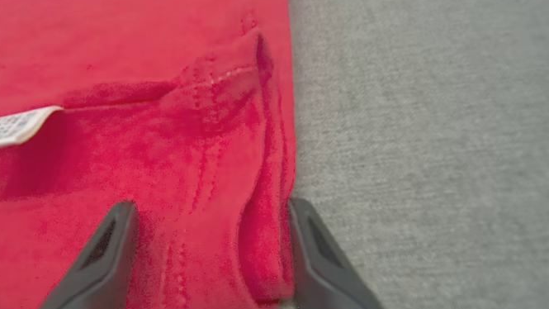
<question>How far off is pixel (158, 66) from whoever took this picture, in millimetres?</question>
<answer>143 millimetres</answer>
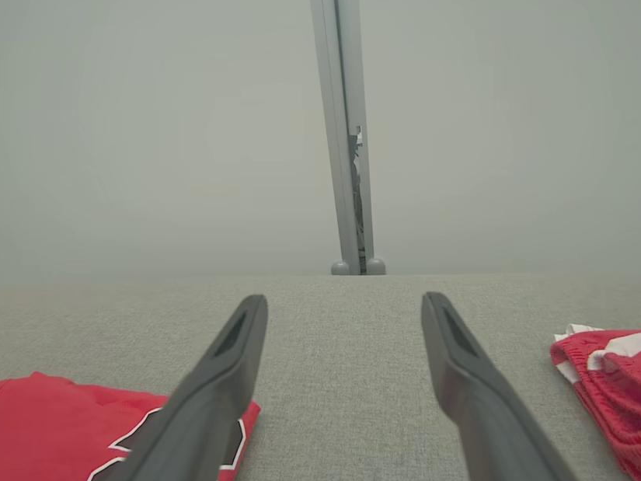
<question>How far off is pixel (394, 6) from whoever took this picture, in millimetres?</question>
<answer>615 millimetres</answer>
